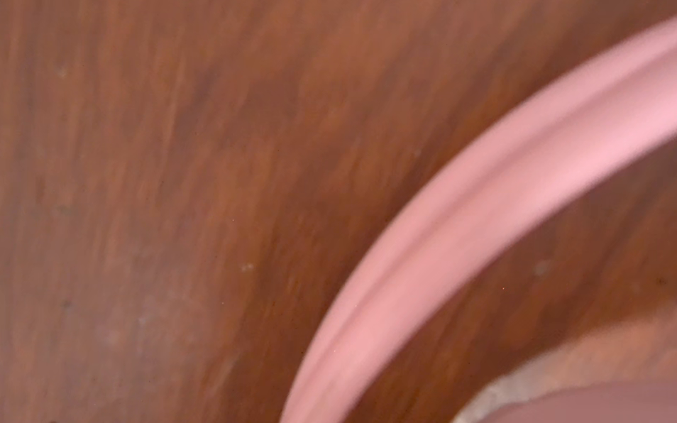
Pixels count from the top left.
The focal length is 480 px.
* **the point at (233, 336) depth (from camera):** 7.8 cm
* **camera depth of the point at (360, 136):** 7.4 cm
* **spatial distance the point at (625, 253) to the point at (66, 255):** 9.0 cm
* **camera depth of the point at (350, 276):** 7.7 cm
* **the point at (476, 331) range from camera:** 8.0 cm
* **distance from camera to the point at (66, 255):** 7.4 cm
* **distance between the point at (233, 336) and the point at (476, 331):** 4.1 cm
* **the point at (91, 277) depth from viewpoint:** 7.5 cm
